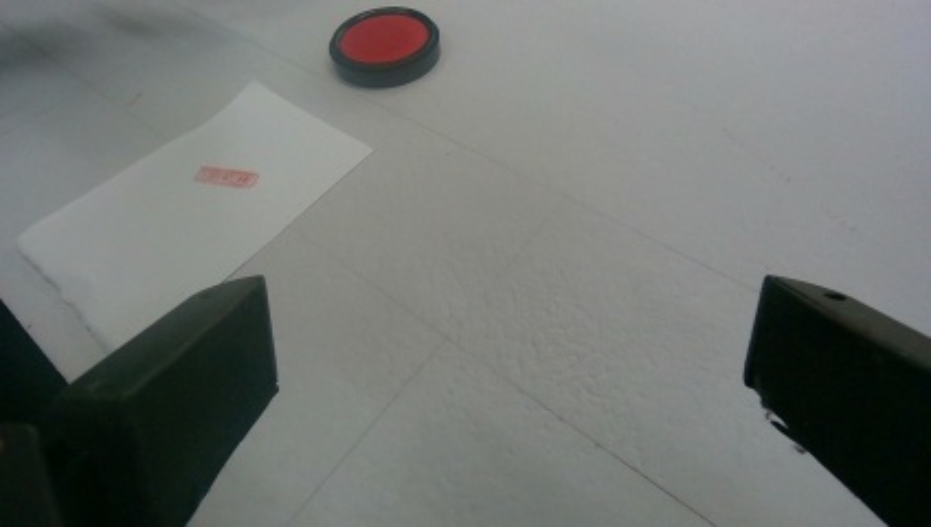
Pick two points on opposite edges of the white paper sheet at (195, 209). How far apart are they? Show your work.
Physical size ≈ 15.1 cm
Endpoints: (62, 295), (326, 125)
Size in the image = √((326 - 62)² + (295 - 125)²) = 314 px
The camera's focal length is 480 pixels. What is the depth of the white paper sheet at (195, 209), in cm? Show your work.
Depth = focal length · physical size / size in the image = 480 · 15.1 / 314 = 23.1 cm
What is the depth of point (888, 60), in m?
0.273
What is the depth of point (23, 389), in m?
0.195
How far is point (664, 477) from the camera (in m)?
0.162
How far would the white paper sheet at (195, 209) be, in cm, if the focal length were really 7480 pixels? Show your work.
Depth = focal length · physical size / size in the image = 7480 · 15.1 / 314 = 359.7 cm
